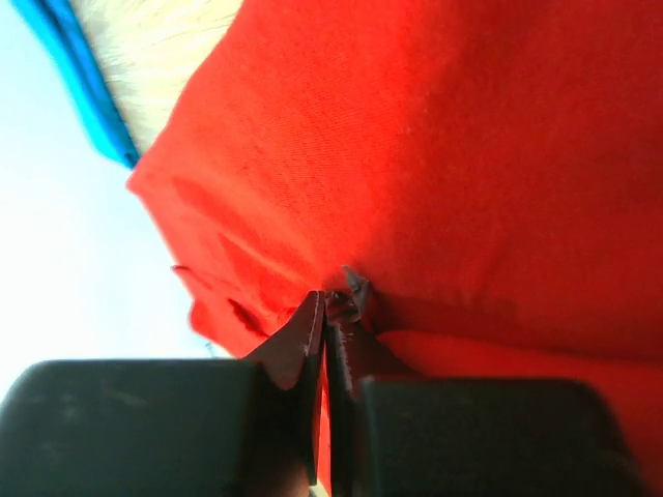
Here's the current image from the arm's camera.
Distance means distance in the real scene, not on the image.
- Straight-line distance, the spot at pixel x=242, y=51 to the spot at pixel x=398, y=325? Use a full sentence.
- Measured point to point, the spot at pixel x=242, y=51 and the spot at pixel x=398, y=325 are 93 millimetres apart.
- What is the true 3D distance from the spot at pixel x=359, y=93 to the spot at pixel x=141, y=320? Use a full sentence.
- The spot at pixel x=359, y=93 and the spot at pixel x=141, y=320 are 782 millimetres apart.
- Distance of the spot at pixel x=398, y=325 from the lens? Use a full sentence.
- The image puts the spot at pixel x=398, y=325 at a depth of 120 millimetres.
- Checking: how far is the spot at pixel x=398, y=331 from the spot at pixel x=554, y=101? Use a full sentence.
- The real-world distance between the spot at pixel x=398, y=331 and the spot at pixel x=554, y=101 is approximately 75 millimetres.
- For the spot at pixel x=398, y=331 and the spot at pixel x=359, y=93, whose distance to the camera is larger? Use a full sentence.
- Of the two, the spot at pixel x=398, y=331 and the spot at pixel x=359, y=93, the farther is the spot at pixel x=398, y=331.
- How far is the spot at pixel x=141, y=320 from where the picture was taken? Use a full sentence.
- The distance from the camera to the spot at pixel x=141, y=320 comes out to 761 millimetres.
- The spot at pixel x=242, y=51: how much farther than the spot at pixel x=554, y=101? Use a full sentence.
- Taking the spot at pixel x=554, y=101 as the reference, the spot at pixel x=242, y=51 is farther away by 58 millimetres.
